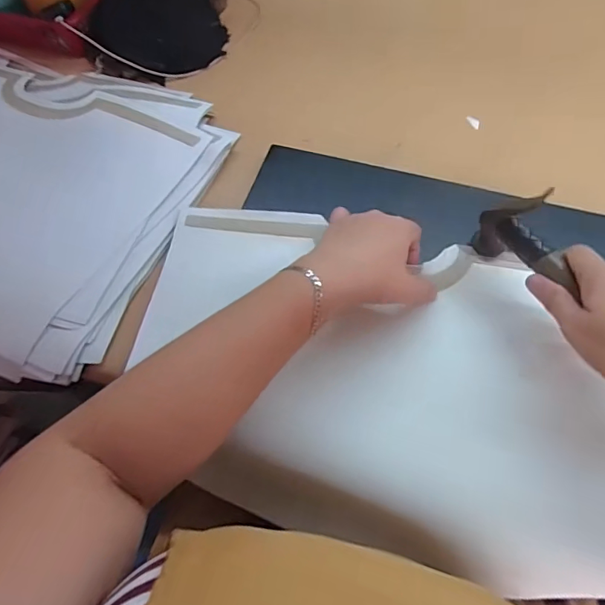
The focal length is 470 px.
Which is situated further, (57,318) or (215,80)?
(215,80)

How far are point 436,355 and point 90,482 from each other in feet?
0.889

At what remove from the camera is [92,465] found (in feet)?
0.925

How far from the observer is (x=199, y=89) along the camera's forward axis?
570 millimetres

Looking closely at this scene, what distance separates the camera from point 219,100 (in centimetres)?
56.2

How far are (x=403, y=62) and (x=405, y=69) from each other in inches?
0.46

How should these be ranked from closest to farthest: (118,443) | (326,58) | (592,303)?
(118,443) → (592,303) → (326,58)

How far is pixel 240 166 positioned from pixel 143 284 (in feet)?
0.551

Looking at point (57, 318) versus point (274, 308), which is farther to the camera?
point (57, 318)

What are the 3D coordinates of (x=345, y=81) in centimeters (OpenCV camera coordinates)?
(5.7, -29.9, 58.5)

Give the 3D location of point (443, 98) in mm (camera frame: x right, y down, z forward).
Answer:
(183, -267, 571)

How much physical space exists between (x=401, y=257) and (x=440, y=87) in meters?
0.327

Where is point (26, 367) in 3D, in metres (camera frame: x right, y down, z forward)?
(-0.249, 0.054, 0.432)

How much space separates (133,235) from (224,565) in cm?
32.6

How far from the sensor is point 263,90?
0.572 meters

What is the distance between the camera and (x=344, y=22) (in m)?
0.630

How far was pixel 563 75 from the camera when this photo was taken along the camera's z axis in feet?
1.854

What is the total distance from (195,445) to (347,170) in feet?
1.165

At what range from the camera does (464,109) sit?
0.560 metres

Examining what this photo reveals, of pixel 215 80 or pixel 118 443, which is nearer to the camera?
pixel 118 443

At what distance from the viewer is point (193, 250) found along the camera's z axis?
0.487m

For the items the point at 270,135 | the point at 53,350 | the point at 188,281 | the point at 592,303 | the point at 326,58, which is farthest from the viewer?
the point at 326,58

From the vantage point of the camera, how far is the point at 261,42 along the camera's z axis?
0.606 meters
